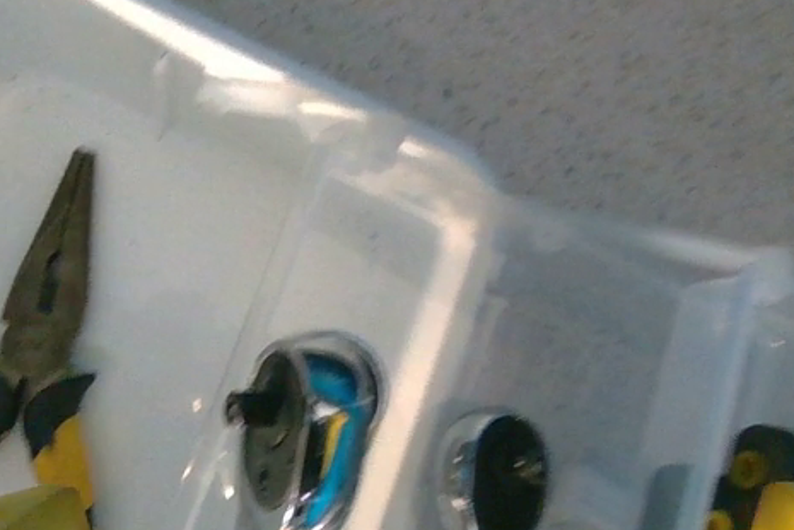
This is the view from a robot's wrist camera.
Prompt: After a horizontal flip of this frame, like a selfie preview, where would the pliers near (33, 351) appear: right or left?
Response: right

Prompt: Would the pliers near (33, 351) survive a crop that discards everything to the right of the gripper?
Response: yes

